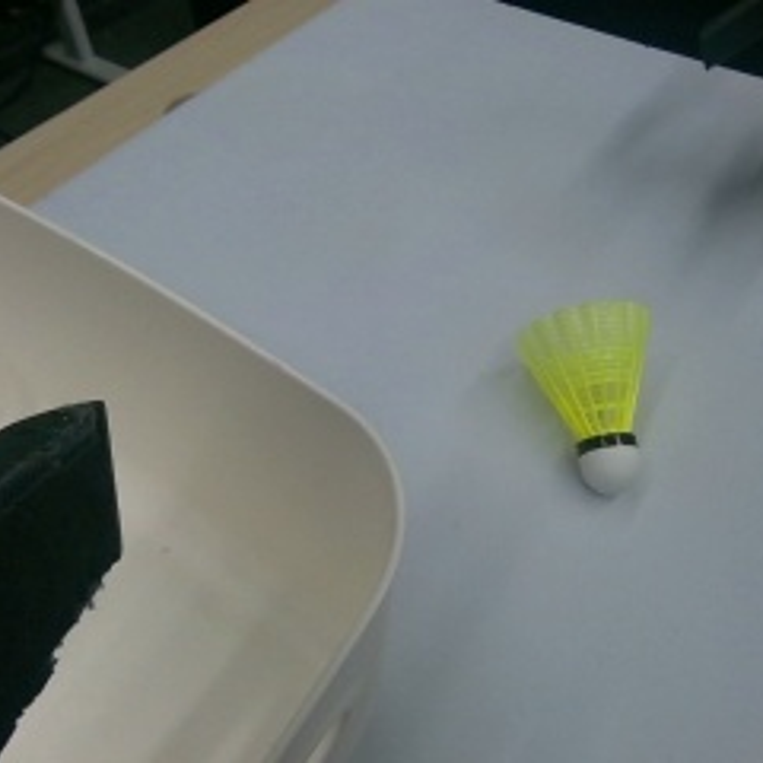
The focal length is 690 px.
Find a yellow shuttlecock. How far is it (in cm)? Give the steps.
Location: (596, 383)
Edges: (584, 303), (584, 481)
Span in the image = 481 - 303 = 178 px
Actual span ≈ 7.9 cm
Depth = focal length * actual span / span in the image = 690 * 7.9 / 178 = 30.6 cm
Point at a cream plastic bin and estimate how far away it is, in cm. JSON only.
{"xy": [243, 383], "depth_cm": 18.7}
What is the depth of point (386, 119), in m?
0.498
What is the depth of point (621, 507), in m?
0.315
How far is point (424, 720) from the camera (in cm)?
26.1
